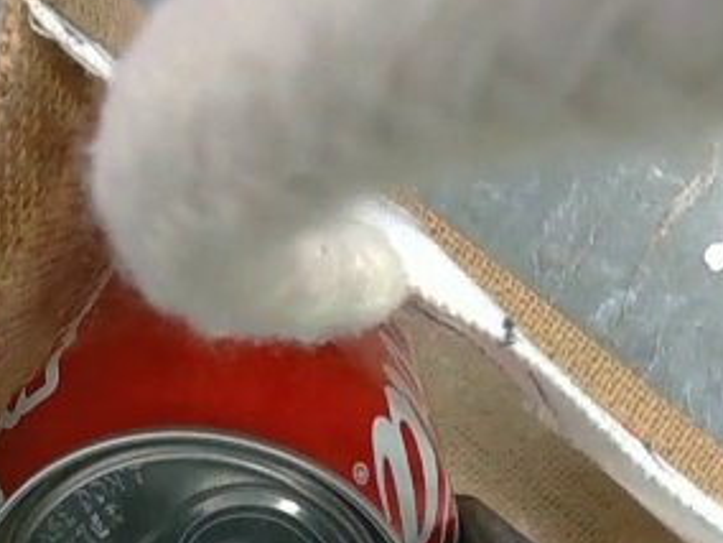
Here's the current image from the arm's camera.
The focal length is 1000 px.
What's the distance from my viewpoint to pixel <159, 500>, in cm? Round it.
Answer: 11 centimetres
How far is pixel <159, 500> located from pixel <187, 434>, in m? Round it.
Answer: 0.01 metres
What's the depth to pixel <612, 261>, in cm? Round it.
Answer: 26 centimetres
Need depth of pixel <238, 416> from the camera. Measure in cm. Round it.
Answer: 11 centimetres
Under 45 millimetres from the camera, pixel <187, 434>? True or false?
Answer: False
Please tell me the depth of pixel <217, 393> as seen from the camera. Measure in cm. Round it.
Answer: 11 centimetres
